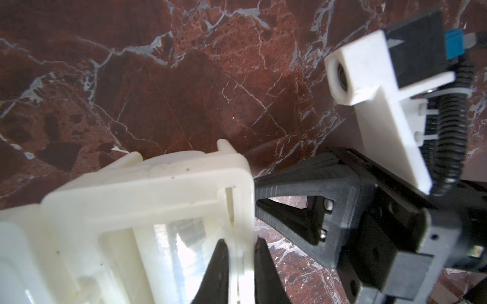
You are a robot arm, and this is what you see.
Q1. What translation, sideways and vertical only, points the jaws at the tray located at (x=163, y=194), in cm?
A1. left 4, up 4

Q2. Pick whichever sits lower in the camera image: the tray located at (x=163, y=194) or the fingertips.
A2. the fingertips

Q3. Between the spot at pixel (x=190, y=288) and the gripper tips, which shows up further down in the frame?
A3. the spot at pixel (x=190, y=288)

